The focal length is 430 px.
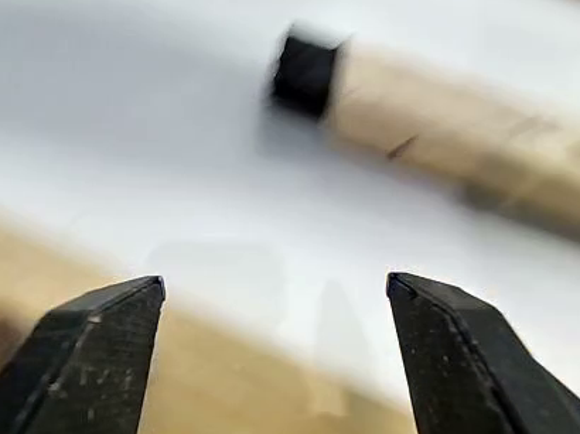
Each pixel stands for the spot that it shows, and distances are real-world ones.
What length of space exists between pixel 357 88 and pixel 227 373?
0.357ft

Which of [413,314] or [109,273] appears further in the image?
[109,273]

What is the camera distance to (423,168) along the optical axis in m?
0.166

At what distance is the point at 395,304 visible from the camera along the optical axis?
0.093m

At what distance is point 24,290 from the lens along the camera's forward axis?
0.357ft

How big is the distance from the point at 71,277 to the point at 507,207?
14.8cm

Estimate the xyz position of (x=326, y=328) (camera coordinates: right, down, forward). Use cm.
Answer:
(1.1, 3.3, 12.3)

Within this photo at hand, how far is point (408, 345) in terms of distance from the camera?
8.7 centimetres

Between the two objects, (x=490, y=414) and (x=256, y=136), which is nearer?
(x=490, y=414)

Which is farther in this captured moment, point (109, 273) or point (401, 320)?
point (109, 273)

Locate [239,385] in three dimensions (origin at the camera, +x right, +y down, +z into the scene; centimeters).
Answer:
(-1.3, 4.3, 10.5)

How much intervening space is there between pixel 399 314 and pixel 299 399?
0.035m

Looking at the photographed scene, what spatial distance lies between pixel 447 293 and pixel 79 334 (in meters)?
0.065

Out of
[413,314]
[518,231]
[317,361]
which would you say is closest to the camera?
[413,314]

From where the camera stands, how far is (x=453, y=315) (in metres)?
0.072

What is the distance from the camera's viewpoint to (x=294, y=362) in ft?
0.370

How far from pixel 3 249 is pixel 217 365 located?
69mm

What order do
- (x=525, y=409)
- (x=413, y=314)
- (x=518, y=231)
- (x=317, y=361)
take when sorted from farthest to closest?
(x=518, y=231) → (x=317, y=361) → (x=413, y=314) → (x=525, y=409)

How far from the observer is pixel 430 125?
0.158 metres

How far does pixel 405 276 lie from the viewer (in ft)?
0.311

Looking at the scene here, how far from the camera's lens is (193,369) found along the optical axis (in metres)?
0.106

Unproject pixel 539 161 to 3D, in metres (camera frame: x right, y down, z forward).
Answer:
(0.085, -0.018, 0.155)
